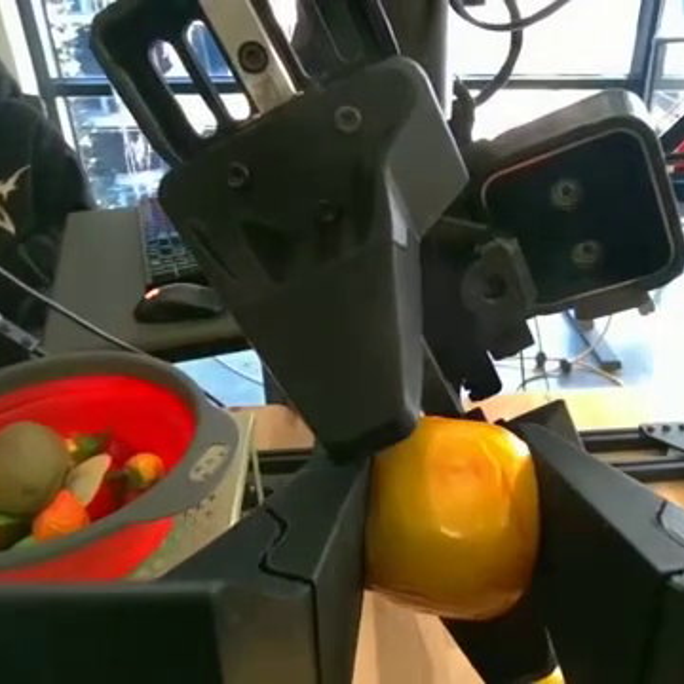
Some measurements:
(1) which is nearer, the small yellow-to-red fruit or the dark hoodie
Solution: The small yellow-to-red fruit.
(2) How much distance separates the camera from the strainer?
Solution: 36.2 cm.
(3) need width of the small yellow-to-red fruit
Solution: 2.3 cm.
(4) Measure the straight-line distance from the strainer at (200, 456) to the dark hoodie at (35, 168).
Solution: 127.0 cm.
